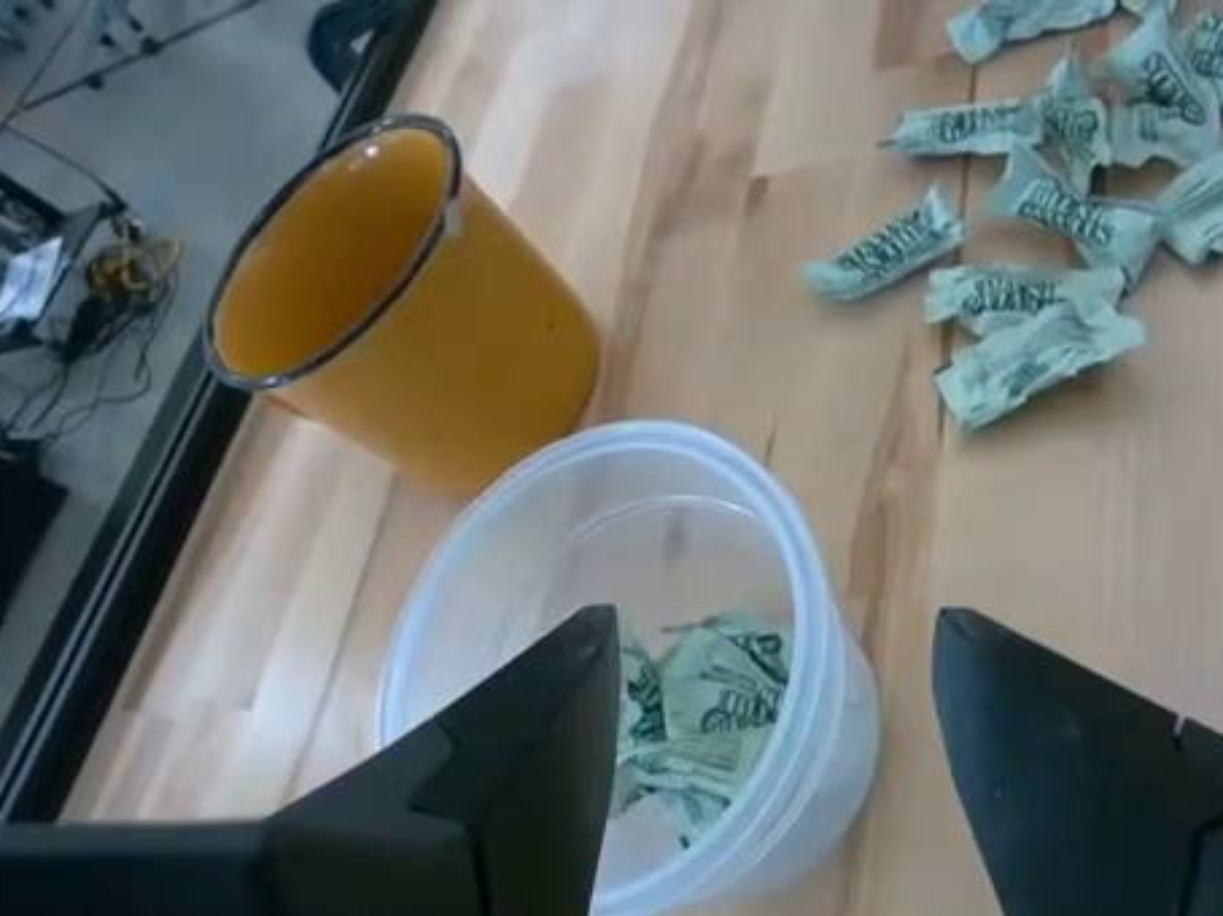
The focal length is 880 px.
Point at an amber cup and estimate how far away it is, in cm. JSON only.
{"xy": [402, 321], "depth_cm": 26.0}
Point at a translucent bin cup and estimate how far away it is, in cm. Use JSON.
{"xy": [642, 521], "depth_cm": 21.4}
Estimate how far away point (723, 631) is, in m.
0.239
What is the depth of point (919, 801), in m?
0.216
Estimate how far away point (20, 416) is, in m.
2.618
